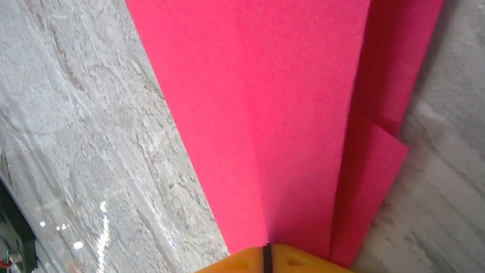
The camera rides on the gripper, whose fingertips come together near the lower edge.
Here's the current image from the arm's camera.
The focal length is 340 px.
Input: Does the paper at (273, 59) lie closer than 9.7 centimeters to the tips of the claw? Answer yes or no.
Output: yes
